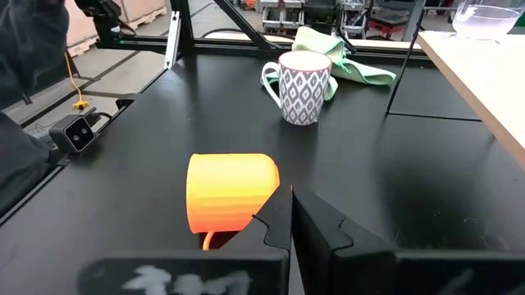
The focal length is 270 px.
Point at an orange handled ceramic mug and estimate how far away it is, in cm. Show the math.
Location: (232, 180)
Opposite edges: (232, 154), (232, 230)
Size in pixels = 230 - 154 = 76 px
True size ≈ 7.8 cm
Distance = focal length * true size / size in pixels = 270 * 7.8 / 76 = 27.7 cm
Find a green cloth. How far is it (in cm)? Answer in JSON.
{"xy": [312, 41], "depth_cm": 56.7}
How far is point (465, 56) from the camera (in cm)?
32.8
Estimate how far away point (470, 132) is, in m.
0.45
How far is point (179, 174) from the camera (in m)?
0.38
